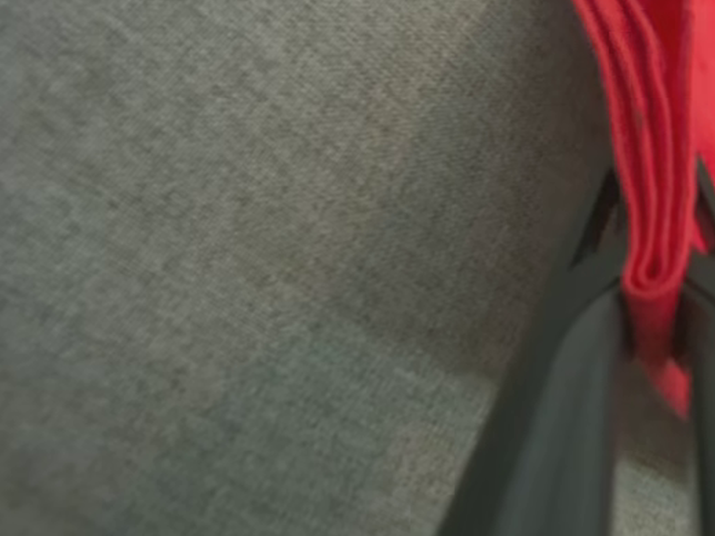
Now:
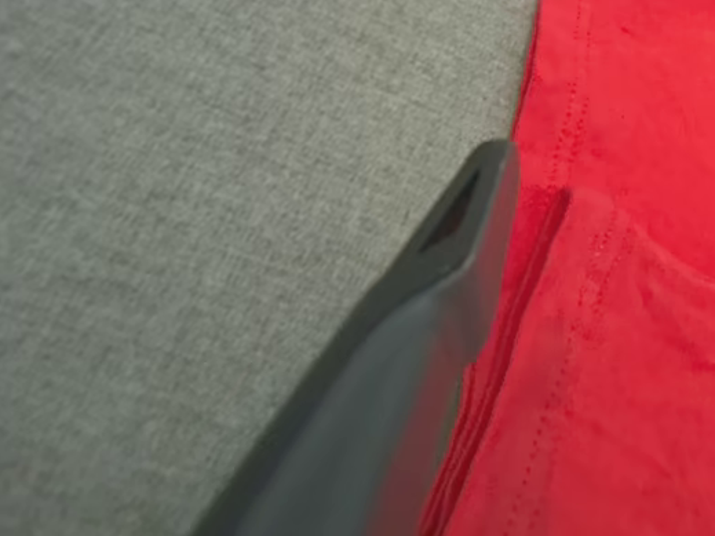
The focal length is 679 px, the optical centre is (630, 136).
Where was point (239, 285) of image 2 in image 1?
out of view
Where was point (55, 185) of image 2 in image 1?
out of view
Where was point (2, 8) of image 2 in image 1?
out of view
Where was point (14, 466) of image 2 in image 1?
out of view
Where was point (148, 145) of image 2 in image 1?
out of view
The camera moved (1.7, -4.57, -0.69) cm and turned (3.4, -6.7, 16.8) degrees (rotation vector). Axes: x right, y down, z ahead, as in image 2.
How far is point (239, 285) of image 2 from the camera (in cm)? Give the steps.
Same point in image 1: out of view, so can't triangulate
Depth ≈ 12.8 cm
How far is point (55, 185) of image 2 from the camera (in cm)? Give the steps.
Same point in image 1: out of view, so can't triangulate
Depth ≈ 12.0 cm
